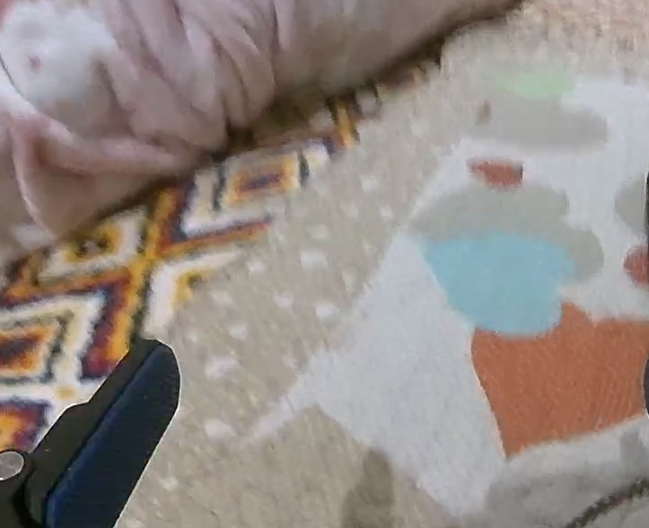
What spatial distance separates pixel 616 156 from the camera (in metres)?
0.41

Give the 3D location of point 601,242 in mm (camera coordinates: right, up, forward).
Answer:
(179, 10, 327)

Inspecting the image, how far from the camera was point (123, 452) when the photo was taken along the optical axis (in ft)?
0.30

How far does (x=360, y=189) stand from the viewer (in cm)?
41.1

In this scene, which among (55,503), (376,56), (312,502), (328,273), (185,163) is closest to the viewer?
(55,503)

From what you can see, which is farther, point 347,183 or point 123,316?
point 347,183

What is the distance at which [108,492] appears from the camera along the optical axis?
0.280ft

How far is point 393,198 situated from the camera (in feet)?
1.30

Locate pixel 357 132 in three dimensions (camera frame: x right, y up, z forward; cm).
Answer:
(3.0, 12.2, 50.5)

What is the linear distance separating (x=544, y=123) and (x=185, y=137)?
1.050 ft

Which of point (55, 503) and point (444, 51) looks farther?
point (444, 51)

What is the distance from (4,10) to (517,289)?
41.7cm

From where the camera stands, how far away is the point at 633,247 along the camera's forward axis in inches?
12.54

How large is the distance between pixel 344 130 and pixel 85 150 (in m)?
0.24

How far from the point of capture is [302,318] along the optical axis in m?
0.32

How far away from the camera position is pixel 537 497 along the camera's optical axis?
8.19 inches

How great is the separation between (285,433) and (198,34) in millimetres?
309

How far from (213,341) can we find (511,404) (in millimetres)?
165

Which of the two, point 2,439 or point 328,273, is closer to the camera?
point 2,439

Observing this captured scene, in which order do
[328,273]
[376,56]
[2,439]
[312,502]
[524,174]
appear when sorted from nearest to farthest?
[312,502] < [2,439] < [328,273] < [524,174] < [376,56]

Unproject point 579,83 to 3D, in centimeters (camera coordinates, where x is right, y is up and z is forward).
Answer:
(27.3, 19.2, 52.6)

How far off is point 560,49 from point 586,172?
310mm

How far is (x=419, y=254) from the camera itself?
1.127 feet
